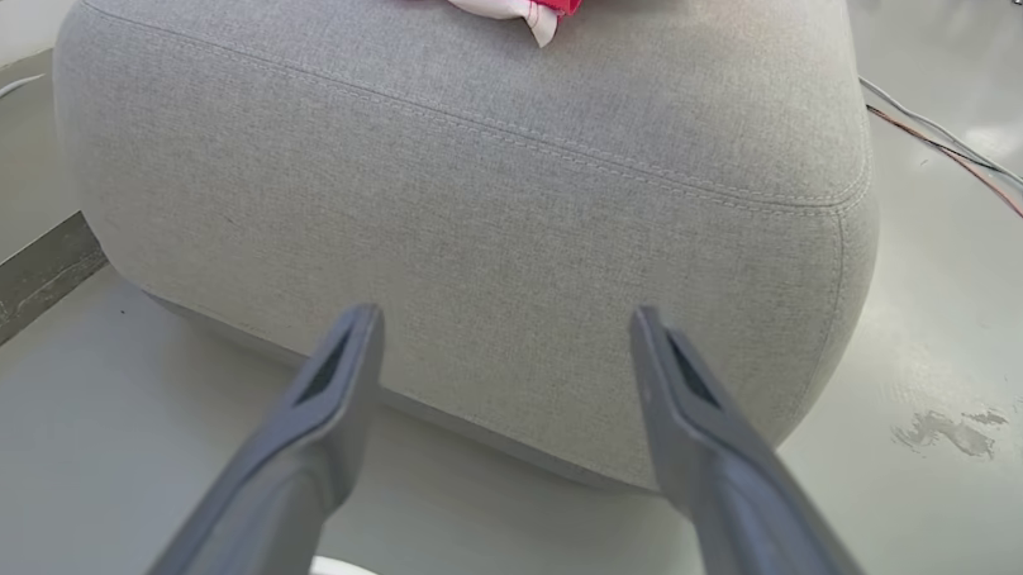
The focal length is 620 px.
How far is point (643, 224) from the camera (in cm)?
30.2
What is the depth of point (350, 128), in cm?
32.6
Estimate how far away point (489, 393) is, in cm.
38.9
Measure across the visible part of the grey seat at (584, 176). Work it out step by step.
Actual span ≈ 48.5 cm
Edge pixels: (62, 142), (870, 196)
Apparent span = √((870 - 62)² + (196 - 142)²) = 810 px
